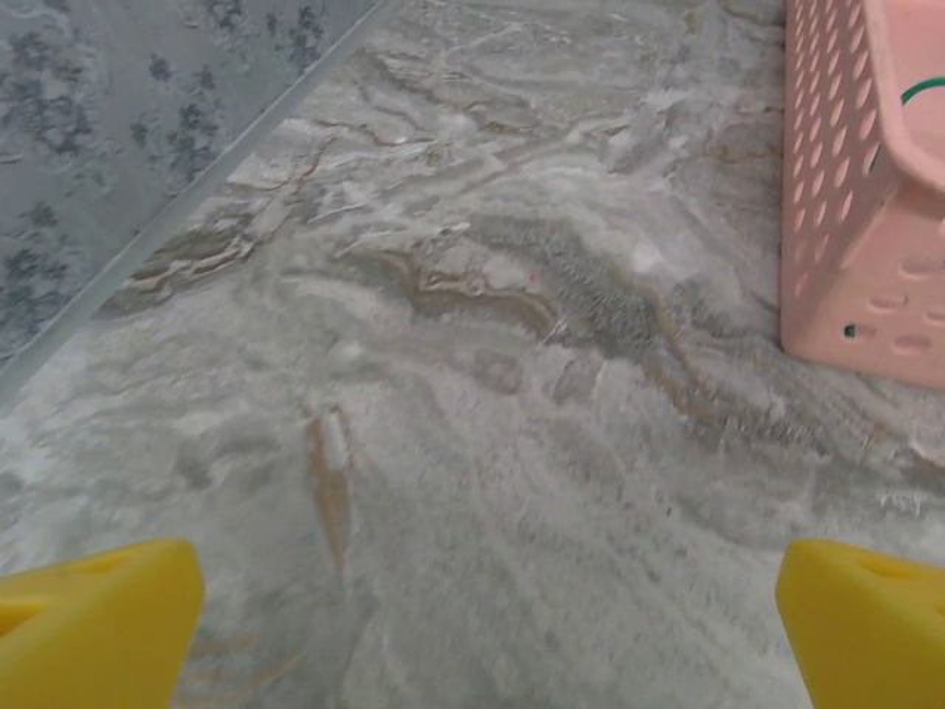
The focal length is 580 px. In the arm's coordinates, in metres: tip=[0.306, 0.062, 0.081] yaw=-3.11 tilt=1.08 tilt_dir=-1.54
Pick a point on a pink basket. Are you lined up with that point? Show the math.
Pink basket: pixel (864, 124)
Spot straight below the gripper: (488, 647)
Error right in the image ≈ 0.101 m
Error up in the image ≈ 0.113 m
Image right, in the arm's axes = (cos(yaw), sin(yaw)) = (cos(-3.11), sin(-3.11)) = (-1.000, -0.032)
Image up, in the arm's axes = (-sin(yaw), cos(yaw)) = (0.032, -1.000)
Move = error right * image right + error up * image up = 0.101 * (-1.000, -0.032) + 0.113 * (0.032, -1.000) = (-0.097, -0.116) m
Goal = tip + move = (0.306, 0.062) + (-0.097, -0.116) = (0.209, -0.054) m
Distance to move = sqrt((-0.097)^2 + (-0.116)^2) = 0.151 m
Lined up (within 0.02 m)? 0.151 >= 0.02, so no
